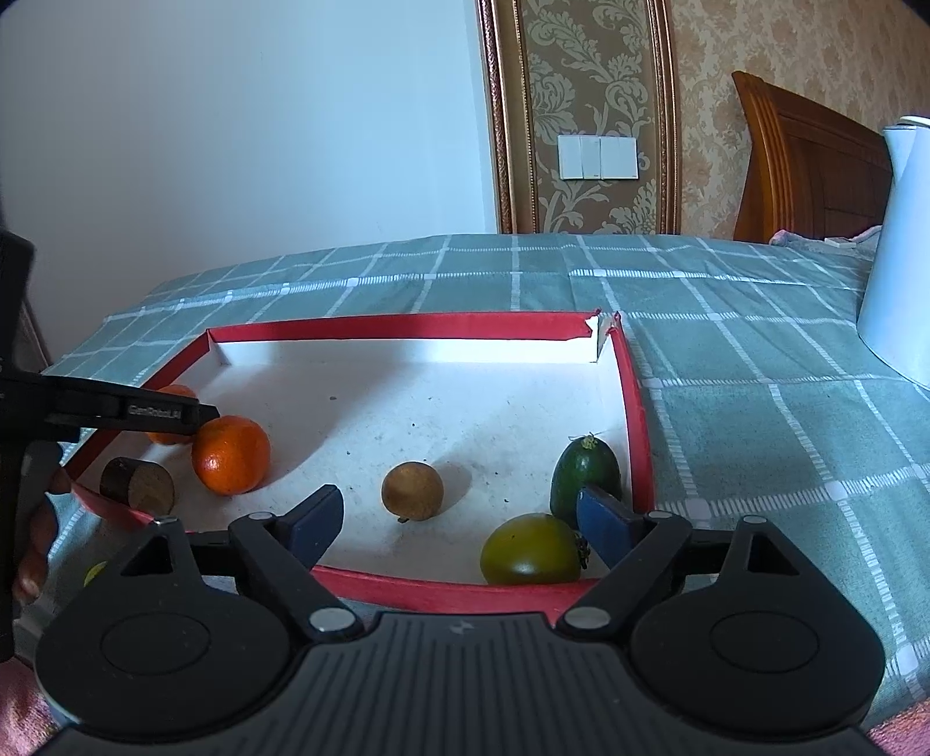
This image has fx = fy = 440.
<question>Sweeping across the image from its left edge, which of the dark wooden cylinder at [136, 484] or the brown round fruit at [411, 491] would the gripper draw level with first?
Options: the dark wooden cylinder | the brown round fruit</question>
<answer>the dark wooden cylinder</answer>
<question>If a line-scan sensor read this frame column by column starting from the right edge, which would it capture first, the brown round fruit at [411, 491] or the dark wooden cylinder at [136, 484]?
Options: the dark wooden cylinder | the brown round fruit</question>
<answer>the brown round fruit</answer>
